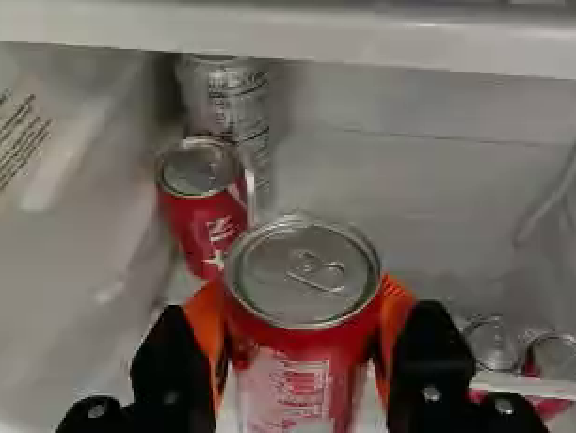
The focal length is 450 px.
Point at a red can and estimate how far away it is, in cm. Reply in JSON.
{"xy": [304, 275], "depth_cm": 16.4}
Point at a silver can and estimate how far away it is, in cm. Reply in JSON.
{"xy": [223, 89], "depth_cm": 29.7}
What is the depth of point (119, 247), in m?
0.27
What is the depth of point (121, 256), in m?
0.28
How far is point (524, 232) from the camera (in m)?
0.51
